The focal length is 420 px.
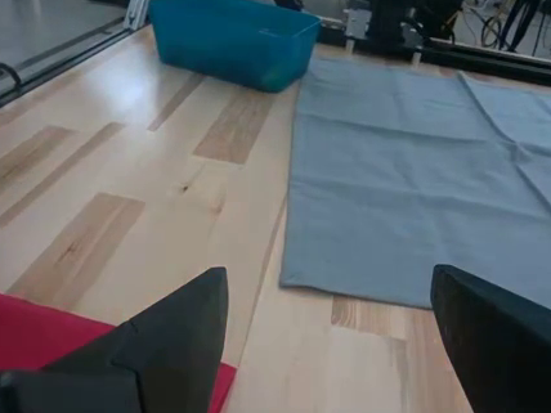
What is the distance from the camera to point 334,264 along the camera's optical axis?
0.276 metres

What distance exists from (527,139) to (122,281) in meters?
0.459

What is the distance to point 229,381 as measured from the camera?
0.201 metres

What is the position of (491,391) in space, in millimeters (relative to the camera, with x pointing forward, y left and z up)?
(79, -42, -36)

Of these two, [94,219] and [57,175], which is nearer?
[94,219]

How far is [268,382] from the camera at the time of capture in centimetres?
20.6

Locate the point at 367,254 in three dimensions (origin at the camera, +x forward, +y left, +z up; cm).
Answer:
(28.8, -6.4, -3.3)

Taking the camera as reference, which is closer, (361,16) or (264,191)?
(264,191)

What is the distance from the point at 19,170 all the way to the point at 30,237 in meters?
0.080

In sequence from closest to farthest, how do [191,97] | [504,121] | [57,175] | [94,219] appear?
[94,219] < [57,175] < [191,97] < [504,121]

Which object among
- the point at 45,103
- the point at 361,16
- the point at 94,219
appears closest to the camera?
the point at 94,219

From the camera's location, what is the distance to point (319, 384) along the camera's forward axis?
20.8 cm

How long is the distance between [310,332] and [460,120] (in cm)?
37.5

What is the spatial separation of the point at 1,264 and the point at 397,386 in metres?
0.231

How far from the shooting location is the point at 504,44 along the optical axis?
4.477 ft

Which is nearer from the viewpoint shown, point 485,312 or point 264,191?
point 485,312

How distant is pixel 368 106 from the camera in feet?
1.616

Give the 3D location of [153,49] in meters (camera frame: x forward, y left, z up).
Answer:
(0.556, 0.160, 0.207)

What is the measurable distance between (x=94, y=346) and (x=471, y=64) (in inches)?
29.01

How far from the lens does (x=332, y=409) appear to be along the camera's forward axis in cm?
19.8

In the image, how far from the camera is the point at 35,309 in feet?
0.701

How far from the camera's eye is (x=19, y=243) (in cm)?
25.9

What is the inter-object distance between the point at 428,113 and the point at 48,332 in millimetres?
449
